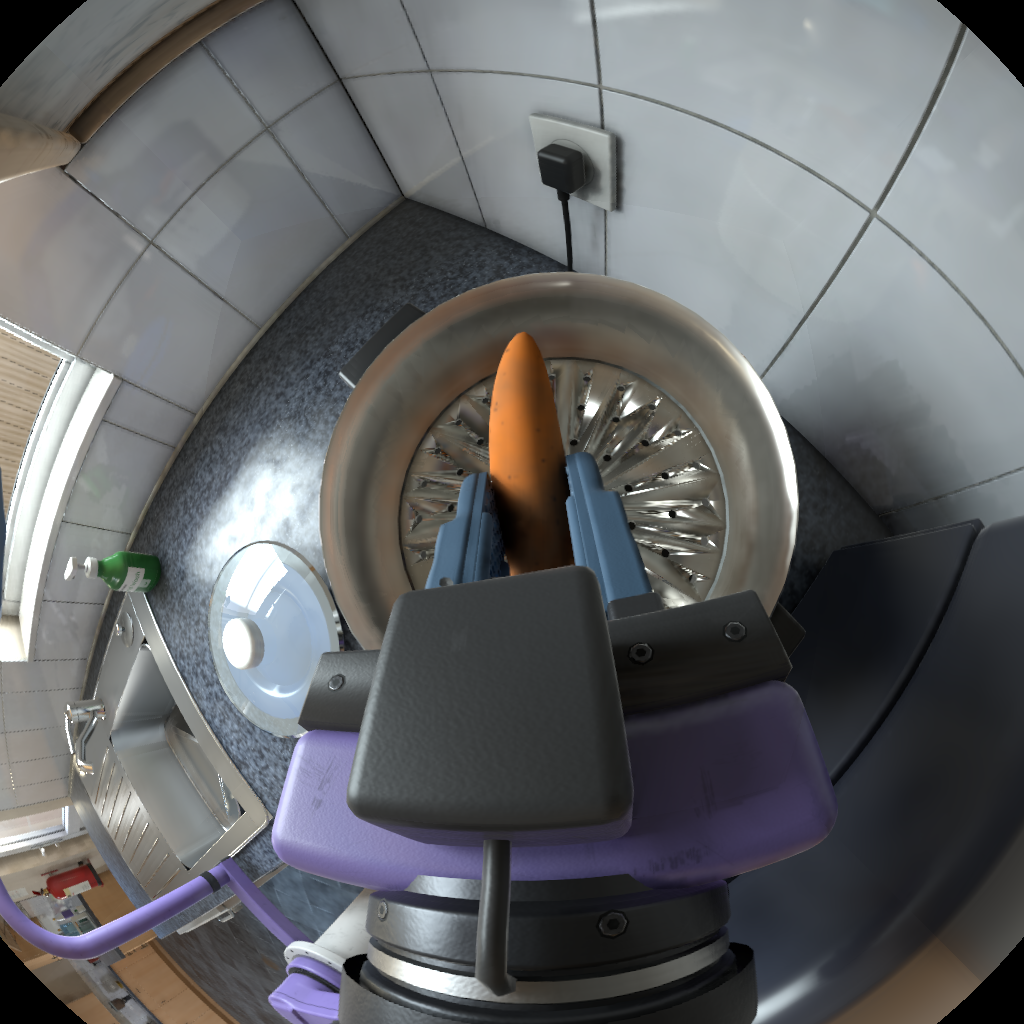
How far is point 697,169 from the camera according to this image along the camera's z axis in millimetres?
185

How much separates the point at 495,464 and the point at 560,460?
24 millimetres

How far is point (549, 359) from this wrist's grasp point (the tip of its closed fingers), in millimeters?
143

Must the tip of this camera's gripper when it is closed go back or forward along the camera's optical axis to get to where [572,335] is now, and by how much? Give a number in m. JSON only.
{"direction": "forward", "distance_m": 0.074}

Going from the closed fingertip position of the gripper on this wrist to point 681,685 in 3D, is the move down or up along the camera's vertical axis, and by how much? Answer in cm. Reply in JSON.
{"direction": "down", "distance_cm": 3.6}

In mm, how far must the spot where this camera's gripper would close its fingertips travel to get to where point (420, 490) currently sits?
126

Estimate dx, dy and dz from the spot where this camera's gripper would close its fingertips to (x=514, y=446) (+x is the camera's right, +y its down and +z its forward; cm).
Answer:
(-0.8, -1.6, -1.5)

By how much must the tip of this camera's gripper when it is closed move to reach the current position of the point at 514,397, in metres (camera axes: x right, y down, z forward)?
(-0.008, -0.034, -0.016)

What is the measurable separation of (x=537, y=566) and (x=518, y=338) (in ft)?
0.287

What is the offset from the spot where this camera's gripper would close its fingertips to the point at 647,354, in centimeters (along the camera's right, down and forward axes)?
(7.3, -8.7, 6.2)

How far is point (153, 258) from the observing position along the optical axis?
0.281m

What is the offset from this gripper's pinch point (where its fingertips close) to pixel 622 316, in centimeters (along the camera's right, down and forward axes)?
(5.2, -10.0, 3.9)

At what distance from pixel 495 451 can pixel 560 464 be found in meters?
0.025

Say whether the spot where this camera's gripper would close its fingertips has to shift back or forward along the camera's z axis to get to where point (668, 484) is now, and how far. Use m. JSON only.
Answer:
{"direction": "forward", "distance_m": 0.075}

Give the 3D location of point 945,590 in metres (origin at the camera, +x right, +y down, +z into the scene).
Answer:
(0.238, 0.043, 0.124)

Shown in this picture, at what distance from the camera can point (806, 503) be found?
1.071 ft

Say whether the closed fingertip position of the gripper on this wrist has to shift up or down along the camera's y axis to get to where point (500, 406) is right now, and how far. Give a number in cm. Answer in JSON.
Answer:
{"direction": "up", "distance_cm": 3.1}

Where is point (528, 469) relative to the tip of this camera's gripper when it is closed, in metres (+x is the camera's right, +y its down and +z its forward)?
(-0.003, -0.008, -0.015)

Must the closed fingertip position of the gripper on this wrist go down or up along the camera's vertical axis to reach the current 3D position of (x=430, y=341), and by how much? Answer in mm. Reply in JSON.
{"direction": "up", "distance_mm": 87}

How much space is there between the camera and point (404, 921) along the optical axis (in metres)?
0.031
